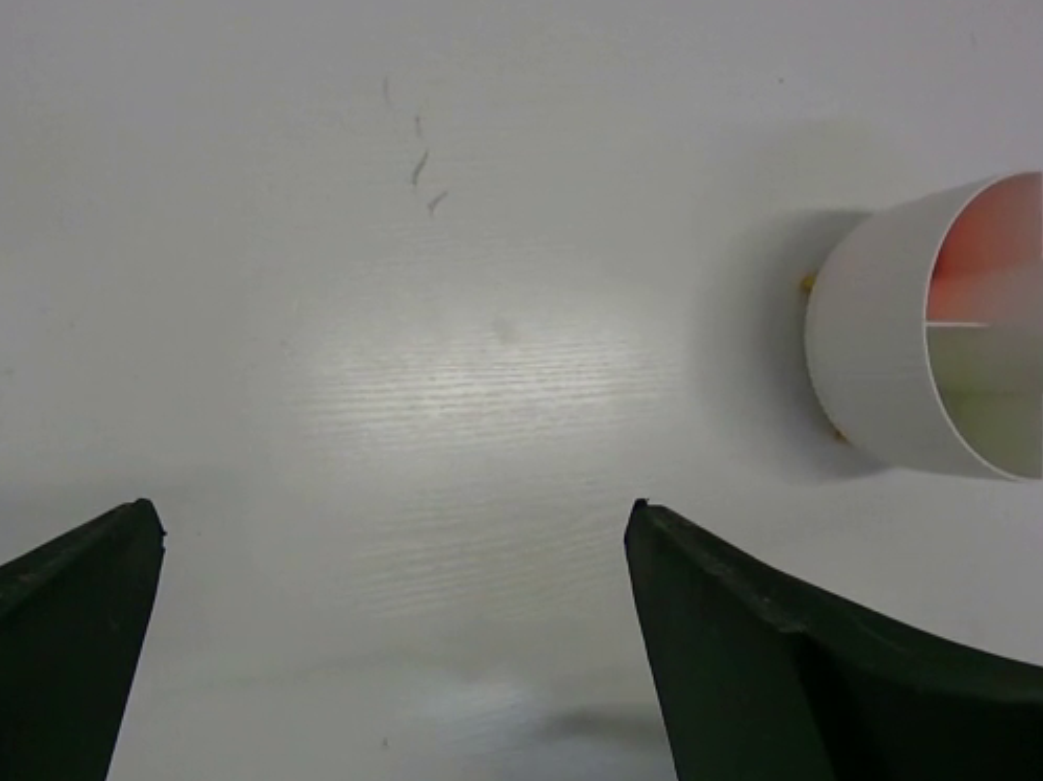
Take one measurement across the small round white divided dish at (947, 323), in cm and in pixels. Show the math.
Actual span ≈ 13.2 cm
Opposite edges: (947, 191), (947, 472)
Span in the image = 472 - 191 = 281 px
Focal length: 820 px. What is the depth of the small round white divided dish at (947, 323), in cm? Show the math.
Distance from the camera = focal length * actual span / span in the image = 820 * 13.2 / 281 = 38.5 cm
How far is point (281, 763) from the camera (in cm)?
37.3
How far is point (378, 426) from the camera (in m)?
0.38
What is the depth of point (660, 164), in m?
0.42
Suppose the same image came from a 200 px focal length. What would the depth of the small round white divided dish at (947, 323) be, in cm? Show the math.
Distance from the camera = focal length * actual span / span in the image = 200 * 13.2 / 281 = 9.4 cm
